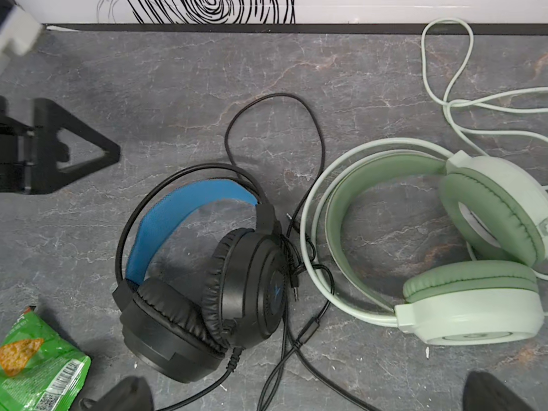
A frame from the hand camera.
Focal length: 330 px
Input: Which side of the image, right or left, is nearer to the black headphones?
Output: left
Input: A person stands in front of the camera, facing it. Which of their hands, right or left, is nearer to the black headphones?
Output: right
